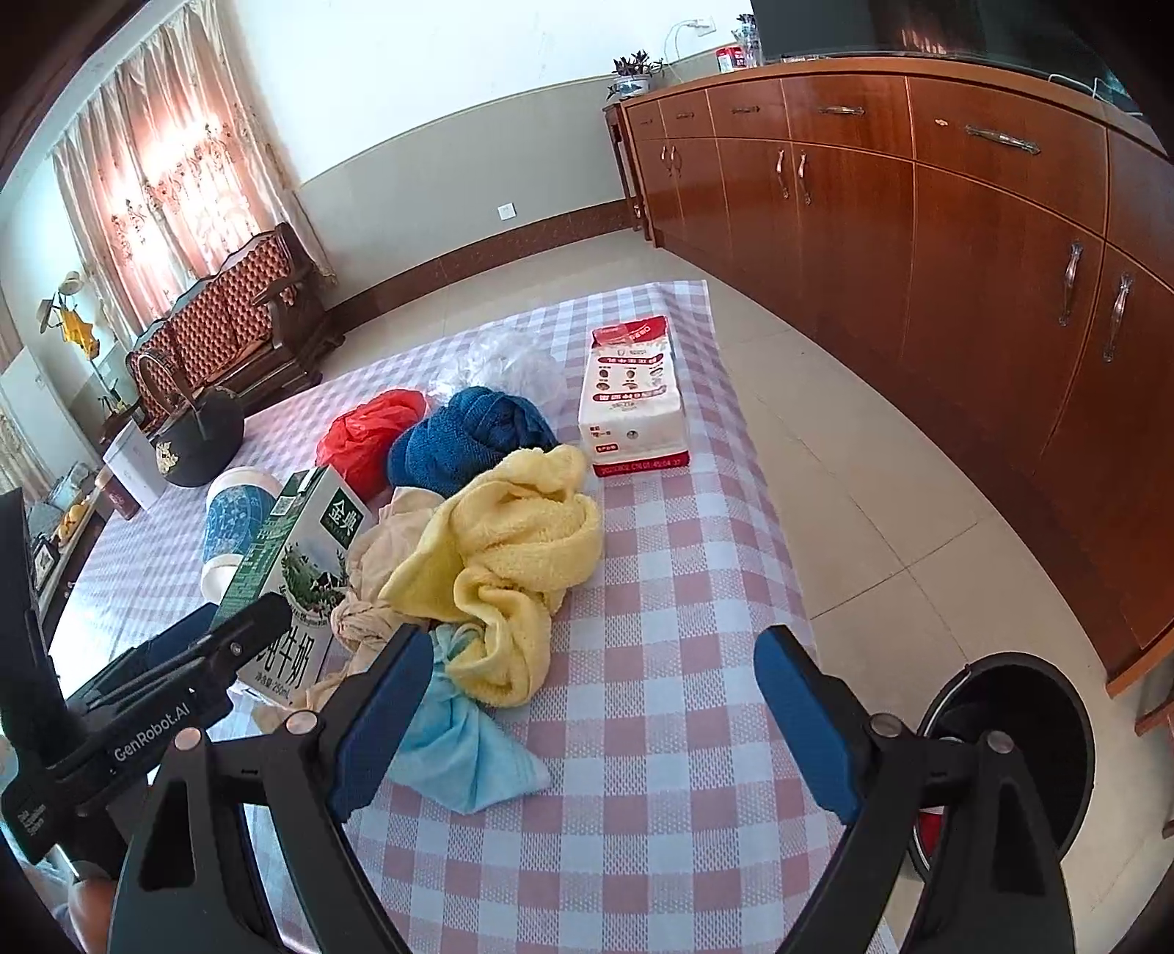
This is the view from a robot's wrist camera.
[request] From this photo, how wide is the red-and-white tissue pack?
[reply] 5.1 cm.
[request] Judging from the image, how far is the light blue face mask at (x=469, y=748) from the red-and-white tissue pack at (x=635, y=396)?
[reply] 17.5 cm.
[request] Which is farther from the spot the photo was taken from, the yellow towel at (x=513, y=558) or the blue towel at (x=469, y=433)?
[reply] The blue towel.
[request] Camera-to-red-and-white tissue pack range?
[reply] 22.1 cm.
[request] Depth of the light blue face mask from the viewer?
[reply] 13.5 cm.
